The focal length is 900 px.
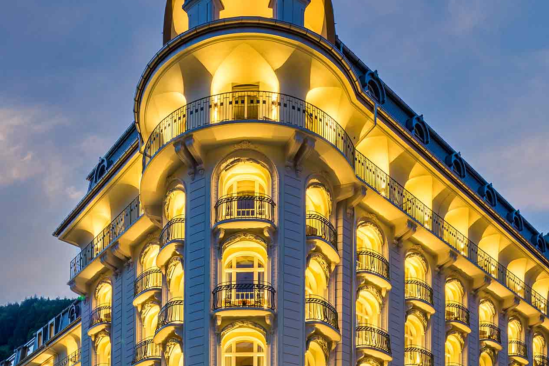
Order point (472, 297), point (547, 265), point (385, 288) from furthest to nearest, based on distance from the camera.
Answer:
1. point (547, 265)
2. point (472, 297)
3. point (385, 288)

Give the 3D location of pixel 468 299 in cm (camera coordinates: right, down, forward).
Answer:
(1166, 703, 5415)

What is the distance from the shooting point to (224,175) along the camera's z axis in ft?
127

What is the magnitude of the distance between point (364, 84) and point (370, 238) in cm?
758

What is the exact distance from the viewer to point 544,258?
64.1 metres

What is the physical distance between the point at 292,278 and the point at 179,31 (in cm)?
1307

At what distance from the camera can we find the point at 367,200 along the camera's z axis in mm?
43248

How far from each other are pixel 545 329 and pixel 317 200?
32.7 meters

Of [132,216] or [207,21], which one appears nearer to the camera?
[207,21]

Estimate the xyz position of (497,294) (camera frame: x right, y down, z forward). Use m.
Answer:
(14.24, 7.12, 57.47)

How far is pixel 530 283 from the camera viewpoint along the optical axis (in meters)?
66.0

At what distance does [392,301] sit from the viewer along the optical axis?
45191 mm

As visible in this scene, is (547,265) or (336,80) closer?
(336,80)

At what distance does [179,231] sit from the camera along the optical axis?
39.4 meters

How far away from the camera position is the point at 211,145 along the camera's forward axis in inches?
1503

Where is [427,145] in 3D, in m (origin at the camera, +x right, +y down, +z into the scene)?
(8.41, -2.04, 50.10)

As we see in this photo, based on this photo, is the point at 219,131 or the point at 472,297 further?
the point at 472,297

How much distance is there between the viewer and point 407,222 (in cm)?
4562

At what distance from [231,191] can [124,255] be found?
37.3 ft

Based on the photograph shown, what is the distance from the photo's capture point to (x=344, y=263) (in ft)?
136

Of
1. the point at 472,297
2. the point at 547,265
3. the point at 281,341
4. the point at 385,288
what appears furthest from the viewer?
the point at 547,265

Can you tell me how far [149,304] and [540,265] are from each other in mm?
32480

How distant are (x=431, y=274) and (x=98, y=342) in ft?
64.4
